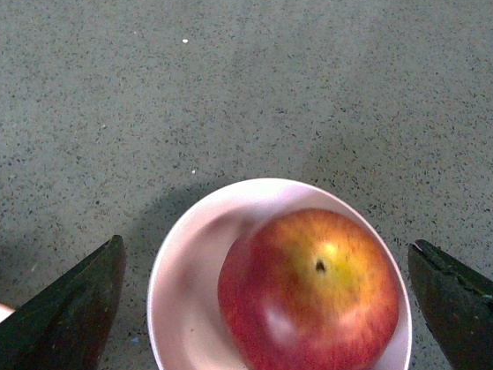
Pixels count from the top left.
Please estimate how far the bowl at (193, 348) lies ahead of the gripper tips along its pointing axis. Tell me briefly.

Something like 27 millimeters.

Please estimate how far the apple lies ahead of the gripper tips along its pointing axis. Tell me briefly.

Something like 9 millimeters.

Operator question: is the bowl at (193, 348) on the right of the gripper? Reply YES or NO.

NO

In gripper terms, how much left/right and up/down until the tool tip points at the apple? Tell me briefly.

The move is 19 millimeters right and 30 millimeters down.

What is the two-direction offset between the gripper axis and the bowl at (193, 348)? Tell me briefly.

Move the gripper 27 millimeters left and 86 millimeters down.

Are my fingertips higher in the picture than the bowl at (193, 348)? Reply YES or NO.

YES.

